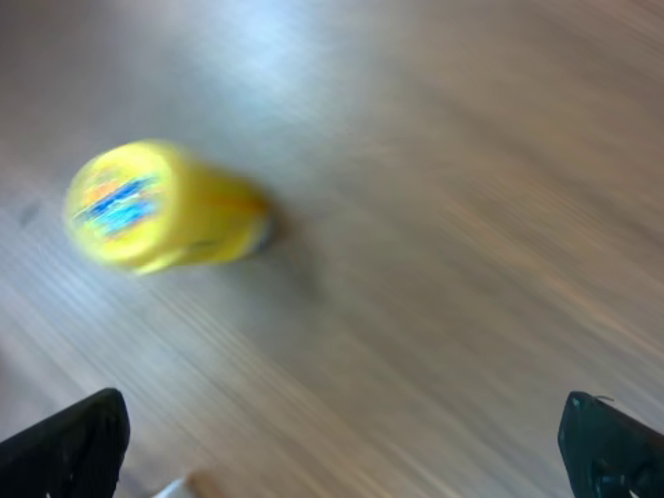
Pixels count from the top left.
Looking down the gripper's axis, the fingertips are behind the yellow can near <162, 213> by 0.10 meters.
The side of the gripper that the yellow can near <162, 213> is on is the left.
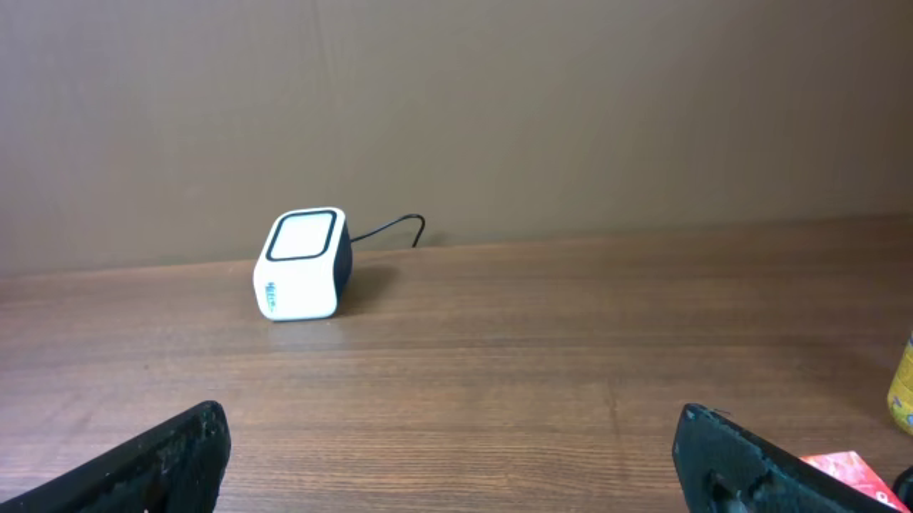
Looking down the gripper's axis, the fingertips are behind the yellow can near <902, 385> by 0.16 meters.
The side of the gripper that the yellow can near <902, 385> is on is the right.
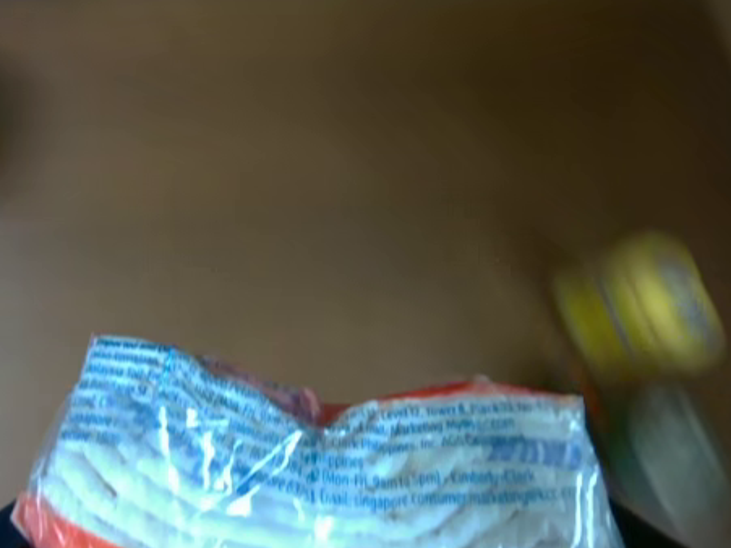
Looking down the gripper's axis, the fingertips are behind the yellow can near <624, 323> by 0.29 meters.
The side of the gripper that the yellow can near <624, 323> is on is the right.
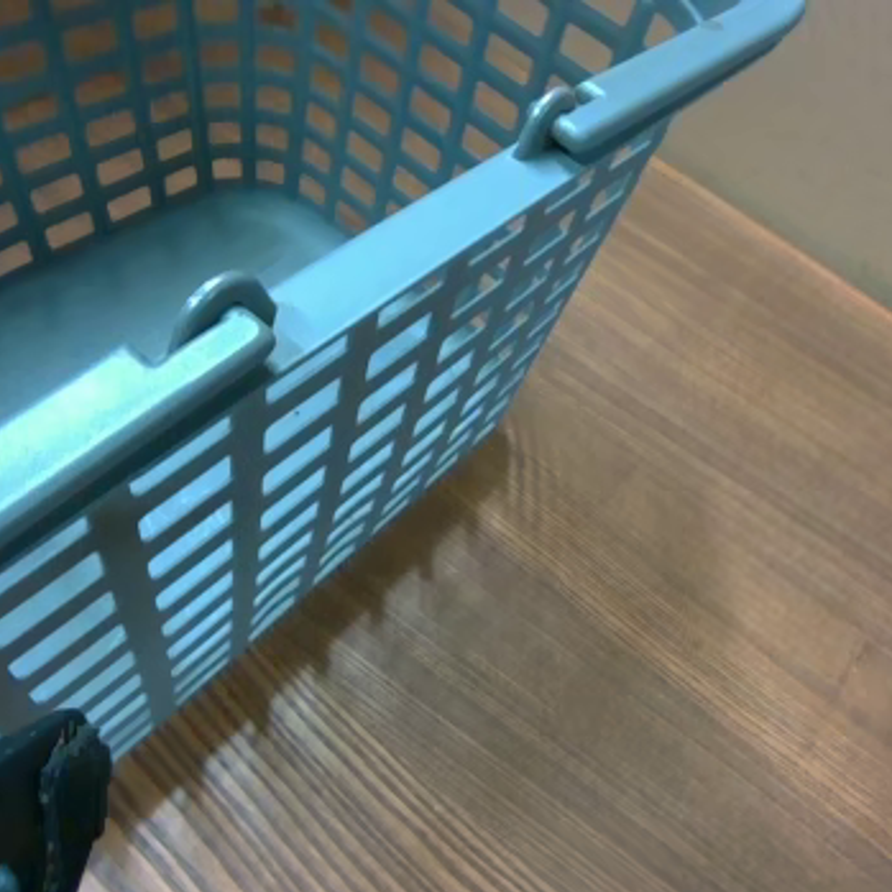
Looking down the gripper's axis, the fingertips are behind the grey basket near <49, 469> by 0.03 meters.
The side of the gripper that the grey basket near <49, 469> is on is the left.
